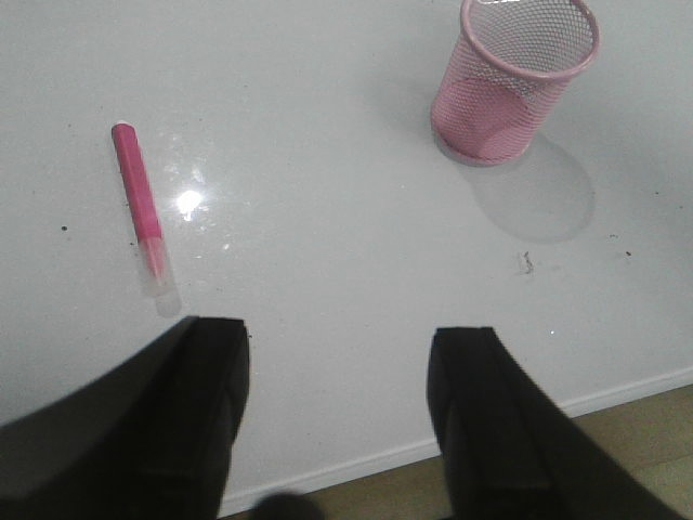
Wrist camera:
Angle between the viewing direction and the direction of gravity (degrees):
24
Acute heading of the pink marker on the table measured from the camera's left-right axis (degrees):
69
